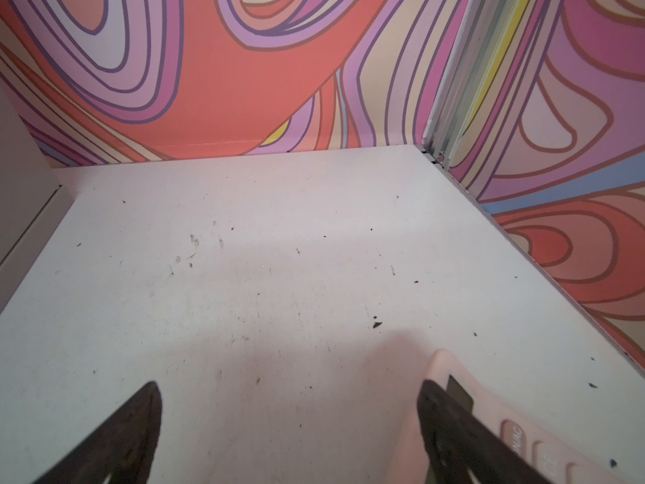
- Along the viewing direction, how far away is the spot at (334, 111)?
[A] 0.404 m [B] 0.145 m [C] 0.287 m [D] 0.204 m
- [A]
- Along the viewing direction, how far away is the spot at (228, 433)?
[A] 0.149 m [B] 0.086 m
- [A]
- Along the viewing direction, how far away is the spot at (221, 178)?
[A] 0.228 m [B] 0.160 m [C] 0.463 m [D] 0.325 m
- [D]
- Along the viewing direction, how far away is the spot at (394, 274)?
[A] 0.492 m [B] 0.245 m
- [B]
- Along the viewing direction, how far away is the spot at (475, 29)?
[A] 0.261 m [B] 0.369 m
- [B]
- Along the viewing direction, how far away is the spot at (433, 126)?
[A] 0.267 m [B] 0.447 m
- [B]
